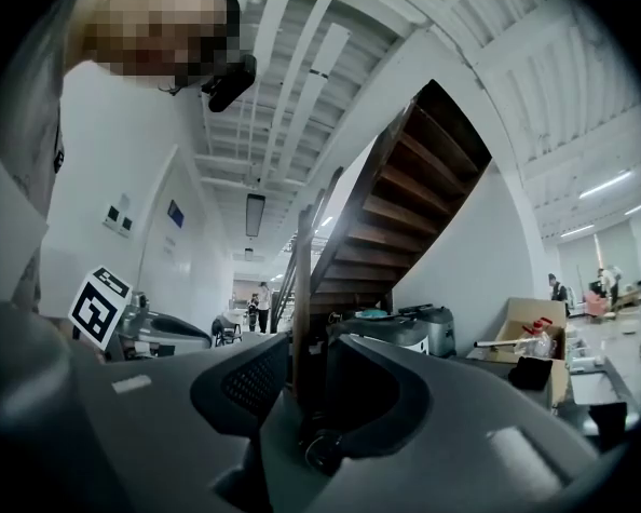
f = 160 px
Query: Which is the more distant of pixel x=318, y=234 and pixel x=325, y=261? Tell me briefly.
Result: Looks like pixel x=318, y=234.
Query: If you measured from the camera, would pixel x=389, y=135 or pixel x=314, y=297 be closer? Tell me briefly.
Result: Pixel x=389, y=135, it seems.
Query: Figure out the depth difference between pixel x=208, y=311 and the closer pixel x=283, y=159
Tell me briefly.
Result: Looks like 3.4 feet.
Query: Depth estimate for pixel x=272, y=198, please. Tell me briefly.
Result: Approximately 7.1 feet.
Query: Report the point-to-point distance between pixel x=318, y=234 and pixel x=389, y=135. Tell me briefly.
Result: roughly 4.2 feet
